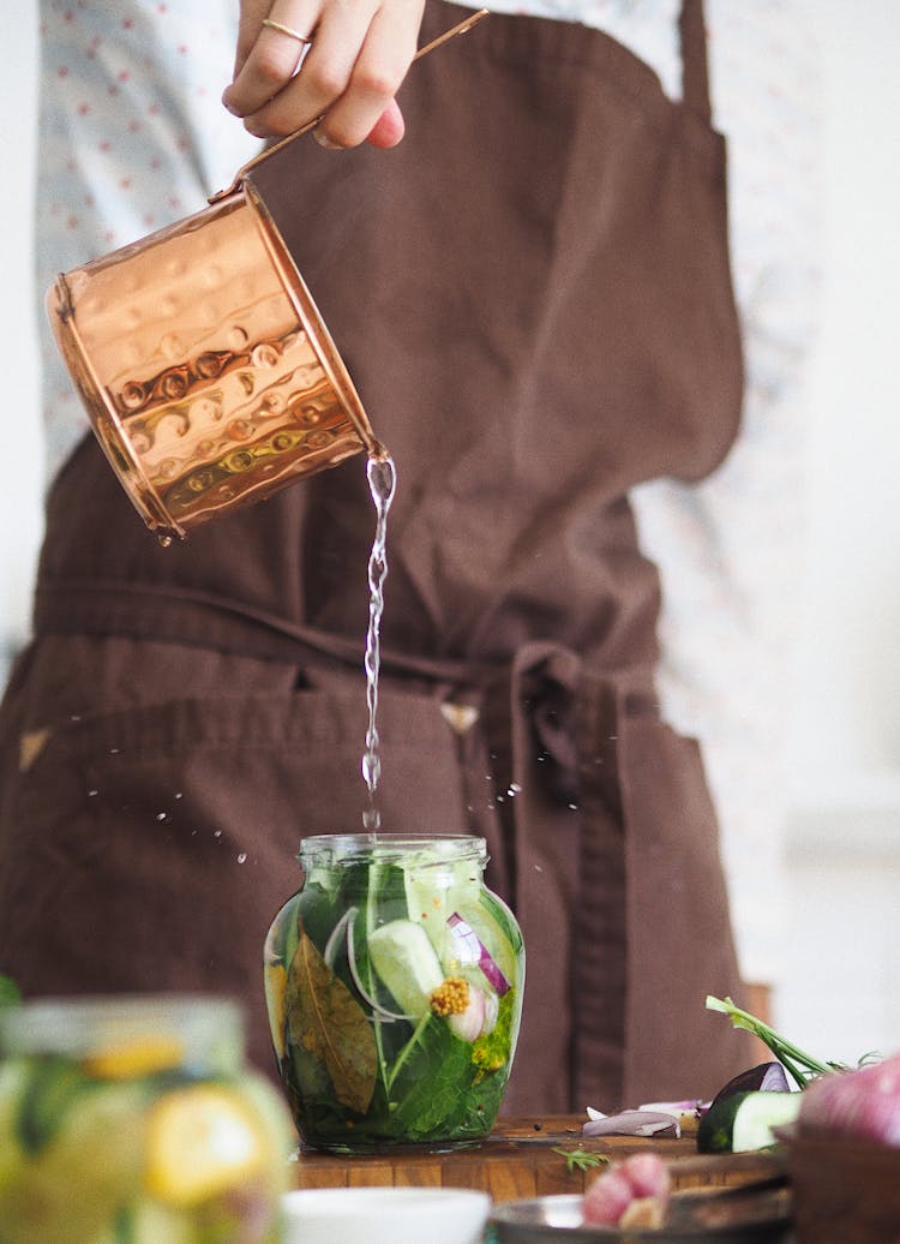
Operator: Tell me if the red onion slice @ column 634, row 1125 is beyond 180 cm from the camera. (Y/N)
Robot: N
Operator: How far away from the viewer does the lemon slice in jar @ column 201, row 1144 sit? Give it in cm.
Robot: 71.4
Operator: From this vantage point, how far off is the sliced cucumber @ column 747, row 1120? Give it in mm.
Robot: 963
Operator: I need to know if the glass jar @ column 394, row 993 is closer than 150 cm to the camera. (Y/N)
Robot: Y
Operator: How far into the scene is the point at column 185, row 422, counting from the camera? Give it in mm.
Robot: 1101
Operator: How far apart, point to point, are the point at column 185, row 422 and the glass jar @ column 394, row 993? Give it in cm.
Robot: 28.3
